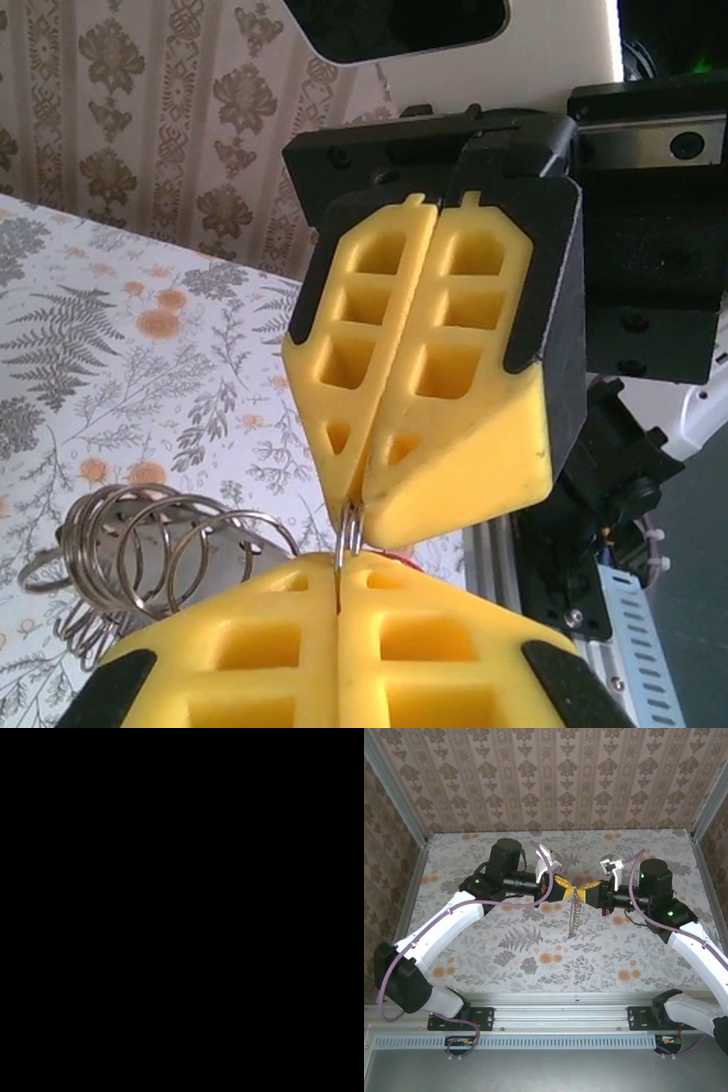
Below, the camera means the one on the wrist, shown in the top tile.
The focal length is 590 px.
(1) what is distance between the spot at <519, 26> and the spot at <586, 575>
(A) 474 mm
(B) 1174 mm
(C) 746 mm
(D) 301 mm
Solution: A
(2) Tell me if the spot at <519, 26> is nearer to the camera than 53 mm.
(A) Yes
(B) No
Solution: B
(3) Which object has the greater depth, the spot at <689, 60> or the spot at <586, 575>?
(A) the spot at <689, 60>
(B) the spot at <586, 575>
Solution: B
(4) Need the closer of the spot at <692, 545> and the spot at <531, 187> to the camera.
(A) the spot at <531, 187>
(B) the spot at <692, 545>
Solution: A
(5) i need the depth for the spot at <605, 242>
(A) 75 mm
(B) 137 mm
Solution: B
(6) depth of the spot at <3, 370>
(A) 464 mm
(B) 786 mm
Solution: A
